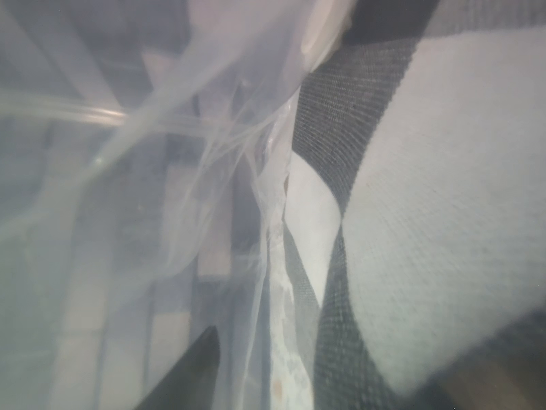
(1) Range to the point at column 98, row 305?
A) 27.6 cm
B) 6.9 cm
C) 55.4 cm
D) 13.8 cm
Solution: C)
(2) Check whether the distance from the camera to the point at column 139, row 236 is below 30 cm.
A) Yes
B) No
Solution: B)
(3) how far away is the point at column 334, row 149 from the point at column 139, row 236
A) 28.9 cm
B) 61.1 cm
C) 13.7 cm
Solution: B)
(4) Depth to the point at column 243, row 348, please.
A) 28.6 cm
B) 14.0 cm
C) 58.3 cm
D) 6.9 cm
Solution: C)
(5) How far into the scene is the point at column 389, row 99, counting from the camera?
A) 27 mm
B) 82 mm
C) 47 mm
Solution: B)
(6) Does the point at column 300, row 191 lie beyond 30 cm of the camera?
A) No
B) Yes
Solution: A)
